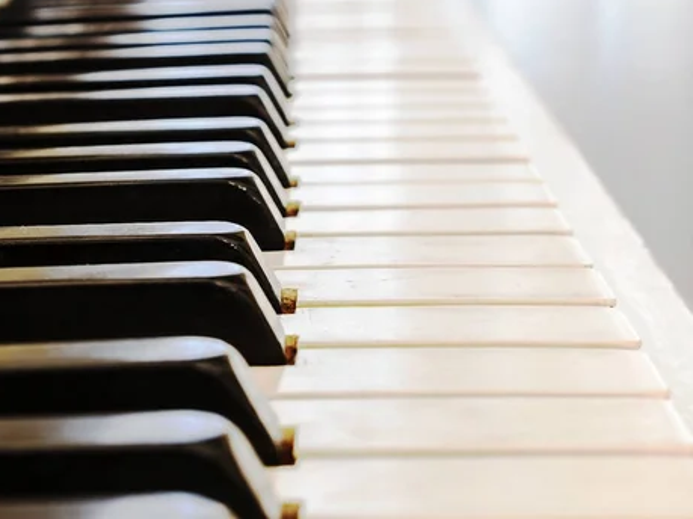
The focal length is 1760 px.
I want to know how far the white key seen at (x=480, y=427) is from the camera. 9.4 in
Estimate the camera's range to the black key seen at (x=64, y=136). 12.6 in
